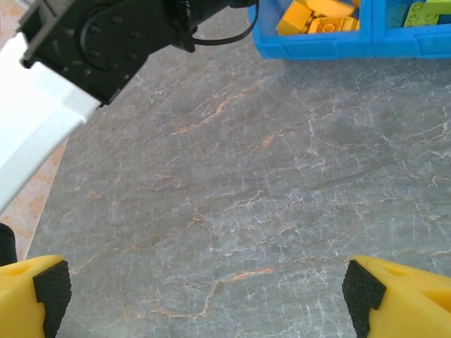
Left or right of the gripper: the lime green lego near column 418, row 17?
right
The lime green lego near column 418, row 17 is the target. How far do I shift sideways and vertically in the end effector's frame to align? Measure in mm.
right by 246 millimeters; up by 63 millimeters
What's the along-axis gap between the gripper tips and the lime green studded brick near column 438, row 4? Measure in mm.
292 millimeters
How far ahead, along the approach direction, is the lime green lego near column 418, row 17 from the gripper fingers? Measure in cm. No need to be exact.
31 centimeters
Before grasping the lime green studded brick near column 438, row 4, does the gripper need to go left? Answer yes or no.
no
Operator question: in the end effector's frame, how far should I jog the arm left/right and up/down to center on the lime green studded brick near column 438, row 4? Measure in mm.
right by 248 millimeters; up by 77 millimeters
